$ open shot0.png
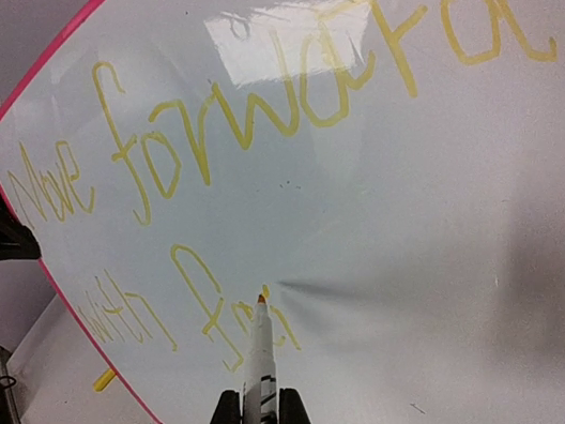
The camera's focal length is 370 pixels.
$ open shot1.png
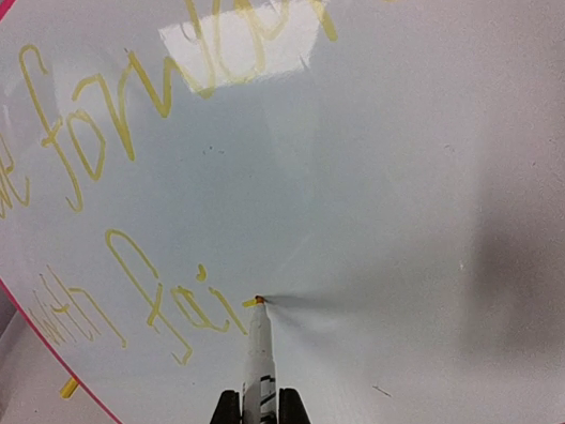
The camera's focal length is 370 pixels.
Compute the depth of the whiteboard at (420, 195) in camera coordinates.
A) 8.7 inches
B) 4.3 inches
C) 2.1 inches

B

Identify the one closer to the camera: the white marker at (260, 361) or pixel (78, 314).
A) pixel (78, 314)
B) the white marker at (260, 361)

B

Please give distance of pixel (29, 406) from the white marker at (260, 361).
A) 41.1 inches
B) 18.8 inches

B

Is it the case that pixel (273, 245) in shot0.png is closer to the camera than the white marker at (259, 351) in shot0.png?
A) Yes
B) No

B

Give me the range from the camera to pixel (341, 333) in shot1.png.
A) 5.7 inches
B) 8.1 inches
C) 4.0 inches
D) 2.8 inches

A

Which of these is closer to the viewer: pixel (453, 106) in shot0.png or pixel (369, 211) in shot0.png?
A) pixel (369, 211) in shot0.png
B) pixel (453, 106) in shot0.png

B

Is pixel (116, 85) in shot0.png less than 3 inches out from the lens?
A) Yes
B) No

B

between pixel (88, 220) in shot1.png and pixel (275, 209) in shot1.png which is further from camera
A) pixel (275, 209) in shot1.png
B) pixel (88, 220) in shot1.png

B

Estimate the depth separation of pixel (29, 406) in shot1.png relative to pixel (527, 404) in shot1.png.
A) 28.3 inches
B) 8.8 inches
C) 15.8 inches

B

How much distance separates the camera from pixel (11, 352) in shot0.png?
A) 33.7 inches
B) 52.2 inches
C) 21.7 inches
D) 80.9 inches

C

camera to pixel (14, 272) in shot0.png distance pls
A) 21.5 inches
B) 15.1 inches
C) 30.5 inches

A

